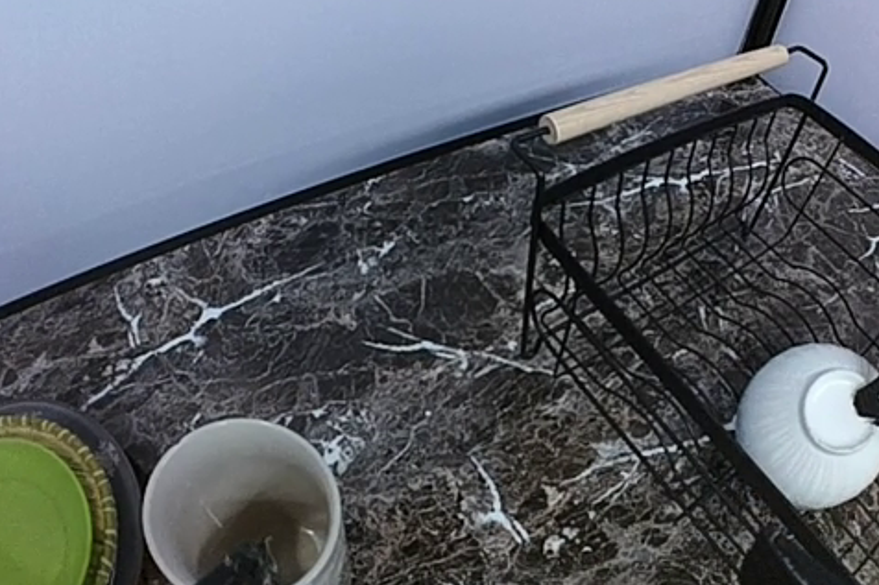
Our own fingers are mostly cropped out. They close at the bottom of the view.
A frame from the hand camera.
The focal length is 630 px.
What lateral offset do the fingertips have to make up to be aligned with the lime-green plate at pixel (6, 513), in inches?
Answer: Best guess: 12.5 in to the left.
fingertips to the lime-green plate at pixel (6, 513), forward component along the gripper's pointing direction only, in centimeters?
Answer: 13.3 cm or so.
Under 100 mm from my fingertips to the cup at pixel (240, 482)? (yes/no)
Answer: No.
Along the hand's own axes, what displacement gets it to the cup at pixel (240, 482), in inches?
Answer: Shift 5.5 in to the left, 6.0 in down and 6.3 in forward.
